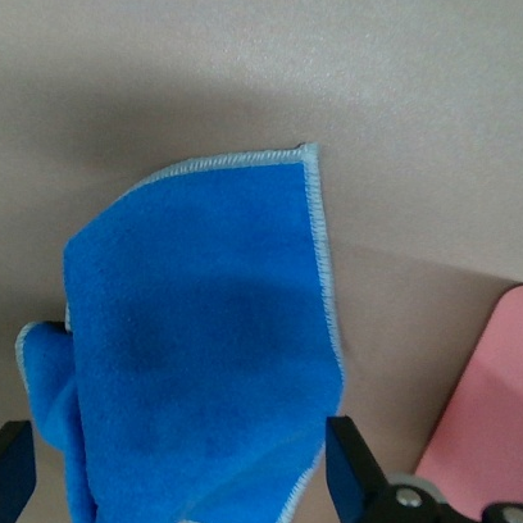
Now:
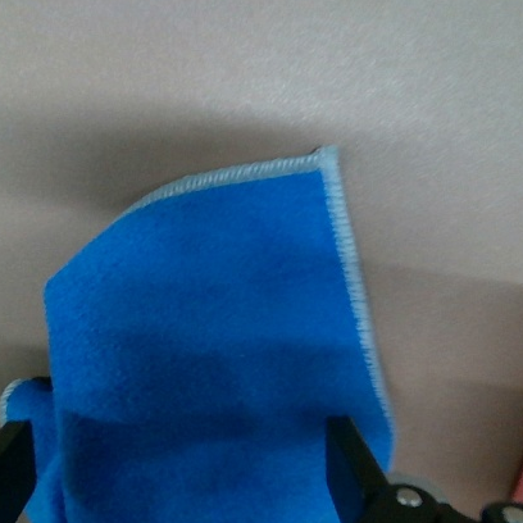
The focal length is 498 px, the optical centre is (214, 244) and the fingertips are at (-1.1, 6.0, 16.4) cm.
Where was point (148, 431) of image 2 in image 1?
[151, 366]
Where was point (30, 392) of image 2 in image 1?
[44, 333]
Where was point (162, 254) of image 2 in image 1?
[166, 224]
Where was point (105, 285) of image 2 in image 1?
[119, 247]
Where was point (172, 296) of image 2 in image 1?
[173, 259]
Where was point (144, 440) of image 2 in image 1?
[148, 373]
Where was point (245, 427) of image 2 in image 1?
[227, 368]
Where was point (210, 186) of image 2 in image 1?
[210, 169]
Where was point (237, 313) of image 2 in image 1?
[226, 275]
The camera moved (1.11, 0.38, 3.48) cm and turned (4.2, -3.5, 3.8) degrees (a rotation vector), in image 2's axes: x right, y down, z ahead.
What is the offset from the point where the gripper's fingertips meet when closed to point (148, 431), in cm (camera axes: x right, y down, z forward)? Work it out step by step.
In image 1: (151, 366)
Lens distortion: small
Without the rotation = (151, 366) rotated by (-4.2, 3.5, -3.8) degrees = (190, 408)
Parallax in x = 190 - 148 = 42 px
Pixels from centre = 190 - 214 = -24 px
Depth = (focal length * move right - pixels from centre * move ahead) / parallax = (498 * 1.11 - (-24) * 3.48) / 42 = (552.78 - (-83.52)) / 42 = 636.3 / 42 = 15.1 cm
Right of the camera = (x - centre x) * depth / focal length = (148 - 214) * 15.1 / 498 = -2.0 cm
Down from the camera = (y - centre y) * depth / focal length = (431 - 244) * 15.1 / 498 = 5.7 cm
Offset = (right, down, depth) - fingertips = (-2.0, 5.7, 15.1) - (-1.1, 6.0, 16.4) = (-0.9, -0.3, -1.3) cm
Is that point where the fingertips would close? yes
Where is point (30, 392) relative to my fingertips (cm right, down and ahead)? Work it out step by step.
In image 1: (44, 333)
Lens distortion: small
Without the rotation = (44, 333) rotated by (-4.2, 3.5, -3.8) degrees = (82, 379)
Parallax in x = 82 - 30 = 52 px
Pixels from centre = 82 - 214 = -132 px
Depth = (focal length * move right - pixels from centre * move ahead) / parallax = (498 * 1.11 - (-132) * 3.48) / 52 = (552.78 - (-459.36)) / 52 = 1012.14 / 52 = 19.5 cm
Right of the camera = (x - centre x) * depth / focal length = (30 - 214) * 19.5 / 498 = -7.2 cm
Down from the camera = (y - centre y) * depth / focal length = (392 - 244) * 19.5 / 498 = 5.8 cm
Offset = (right, down, depth) - fingertips = (-7.2, 5.8, 19.5) - (-1.1, 6.0, 16.4) = (-6.1, -0.2, 3.1) cm
Is that point where the fingertips would close? no
